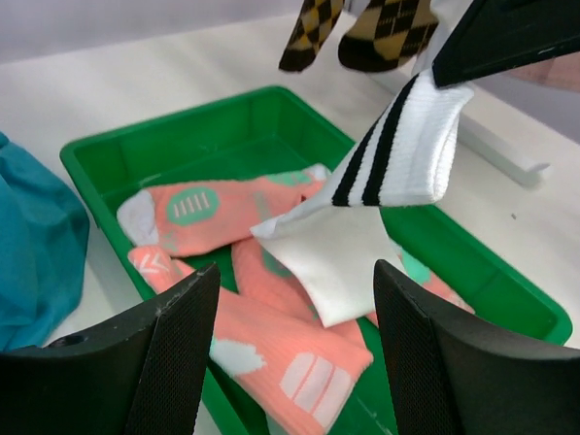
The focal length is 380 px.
closest to lens, pixel <239, 42> or pixel <479, 133>	pixel <479, 133>
pixel <578, 75> z distance from camera	0.276 meters
pixel <532, 351> camera depth	0.067 meters
distance from camera to pixel <452, 70>	0.162 meters
